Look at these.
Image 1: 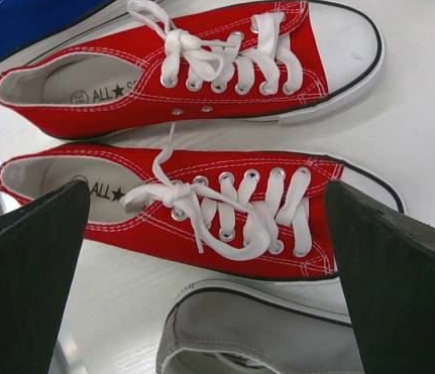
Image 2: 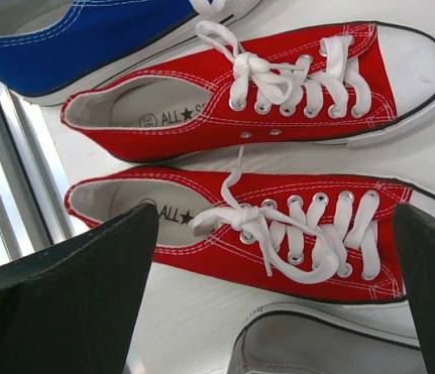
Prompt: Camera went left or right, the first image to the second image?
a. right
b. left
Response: b.

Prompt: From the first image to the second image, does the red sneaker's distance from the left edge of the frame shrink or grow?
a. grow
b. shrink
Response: a.

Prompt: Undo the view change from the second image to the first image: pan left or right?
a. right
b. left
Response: b.

